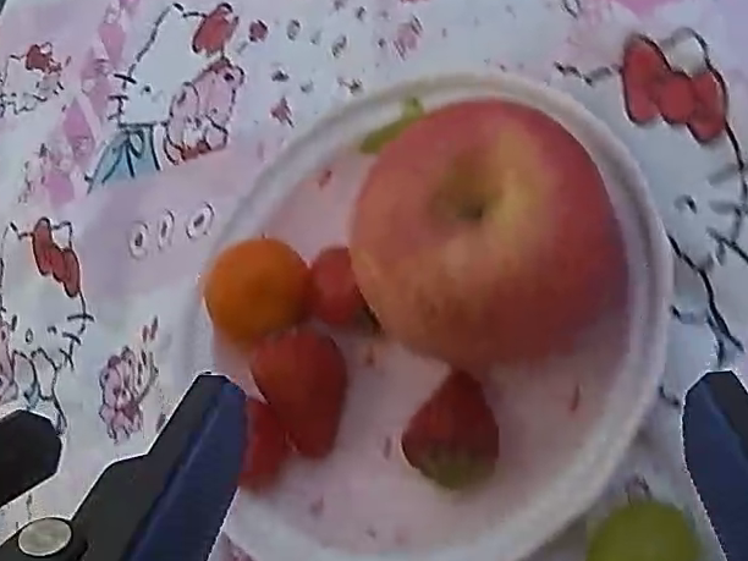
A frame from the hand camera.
A scan reads the image's pixels row by row starting from the bottom. Which does it reach first, the red apple or the green grape at (643, 554)?
Options: the green grape | the red apple
Answer: the green grape
Scanning the photo from the right edge inward, does the red apple show up earlier than the green grape at (643, 554)?
Options: no | yes
Answer: no
Does a band rising from the image's bottom edge touch the green grape at (643, 554) before it touches the red apple?
Options: yes | no
Answer: yes
Suppose the red apple stays put and the green grape at (643, 554) gets nudged toward it. Seen from the camera, does the green grape at (643, 554) slide left or right?
Options: left | right
Answer: left
Would a sticker reading 'bigger of the pair' be misplaced if it went on the red apple rather than the green grape at (643, 554)?
Options: yes | no
Answer: no
The left gripper takes the red apple and the right gripper takes the green grape at (643, 554), both held across their width. Which gripper is opened further, left arm or right arm?
Options: right arm | left arm
Answer: left arm
